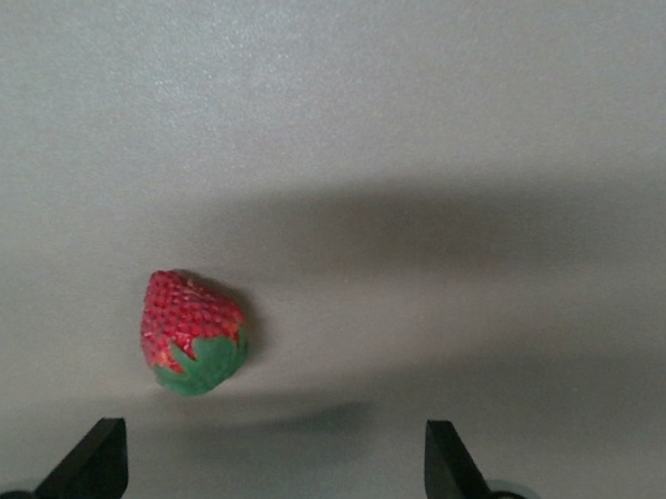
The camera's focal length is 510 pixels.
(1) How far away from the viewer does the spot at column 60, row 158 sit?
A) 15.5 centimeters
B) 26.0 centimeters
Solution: A
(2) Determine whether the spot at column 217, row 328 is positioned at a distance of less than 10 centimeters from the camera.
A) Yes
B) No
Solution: B
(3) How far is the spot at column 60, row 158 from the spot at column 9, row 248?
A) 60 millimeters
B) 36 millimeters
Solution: B
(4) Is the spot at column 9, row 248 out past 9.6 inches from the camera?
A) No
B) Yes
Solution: A
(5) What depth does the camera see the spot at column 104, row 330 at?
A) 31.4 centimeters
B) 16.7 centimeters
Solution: B
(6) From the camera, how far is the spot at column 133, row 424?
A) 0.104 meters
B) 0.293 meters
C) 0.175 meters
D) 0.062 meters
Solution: C
